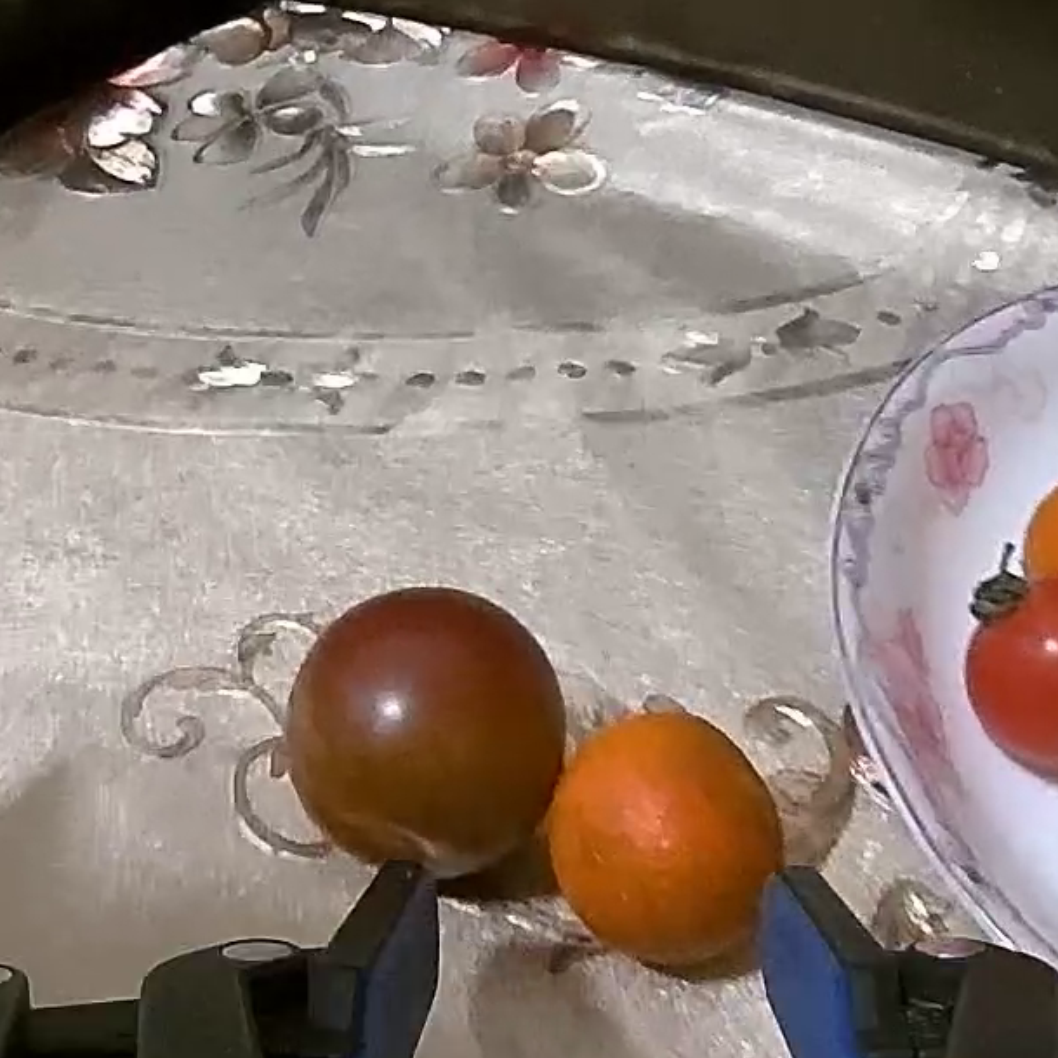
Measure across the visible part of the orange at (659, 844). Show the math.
True span ~ 3.3 cm
Endpoints: (616, 947), (711, 725)
Span in the image = sqrt((711 - 616)**2 + (947 - 725)**2) = 241 px
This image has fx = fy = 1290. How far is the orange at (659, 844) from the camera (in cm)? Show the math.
Distance = focal length * true span / span in the image = 1290 * 3.3 / 241 = 17.7 cm
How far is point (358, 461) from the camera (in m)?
0.249
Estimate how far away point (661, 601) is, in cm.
22.8
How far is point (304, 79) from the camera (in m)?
0.344
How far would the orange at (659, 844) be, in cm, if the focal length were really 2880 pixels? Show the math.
Distance = focal length * true span / span in the image = 2880 * 3.3 / 241 = 39.4 cm
